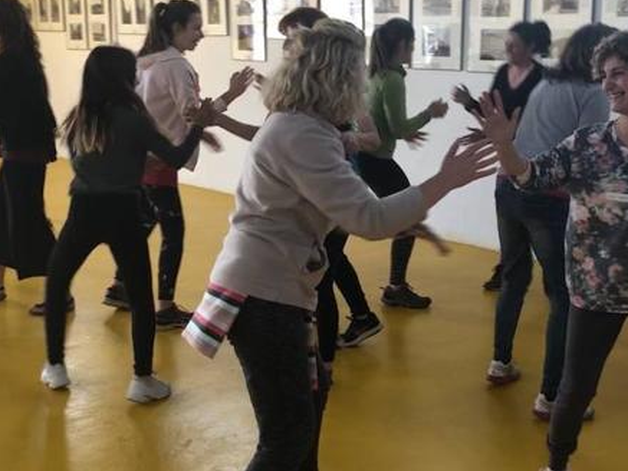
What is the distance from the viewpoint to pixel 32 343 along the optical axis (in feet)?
14.3

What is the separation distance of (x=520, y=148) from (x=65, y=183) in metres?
6.75

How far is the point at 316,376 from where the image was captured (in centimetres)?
239

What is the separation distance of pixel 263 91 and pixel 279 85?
67 mm

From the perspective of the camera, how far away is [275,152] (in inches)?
81.4

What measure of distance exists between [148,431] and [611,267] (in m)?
1.81

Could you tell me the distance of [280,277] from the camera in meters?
2.14

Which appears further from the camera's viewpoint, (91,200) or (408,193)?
(91,200)

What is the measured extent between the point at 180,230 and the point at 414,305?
54.0 inches

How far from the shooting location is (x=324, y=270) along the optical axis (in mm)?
2259

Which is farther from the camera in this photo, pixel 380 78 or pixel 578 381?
pixel 380 78

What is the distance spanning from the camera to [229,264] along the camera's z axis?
216 cm

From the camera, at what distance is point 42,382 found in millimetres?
3845

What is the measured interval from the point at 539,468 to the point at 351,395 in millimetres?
914

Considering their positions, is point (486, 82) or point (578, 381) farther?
point (486, 82)

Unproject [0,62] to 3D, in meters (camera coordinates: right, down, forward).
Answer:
(-1.54, -0.85, 4.47)

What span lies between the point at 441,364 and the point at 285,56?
7.44ft

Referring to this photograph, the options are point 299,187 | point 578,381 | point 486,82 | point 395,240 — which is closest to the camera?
point 299,187

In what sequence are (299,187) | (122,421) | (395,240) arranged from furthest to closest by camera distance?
1. (395,240)
2. (122,421)
3. (299,187)

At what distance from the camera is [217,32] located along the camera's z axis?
873 cm

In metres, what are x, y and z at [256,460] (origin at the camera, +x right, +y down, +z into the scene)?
(-0.14, 0.55, 2.21)

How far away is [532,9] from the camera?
19.4 feet

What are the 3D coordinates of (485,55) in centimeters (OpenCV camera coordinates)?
(120, -126, 628)
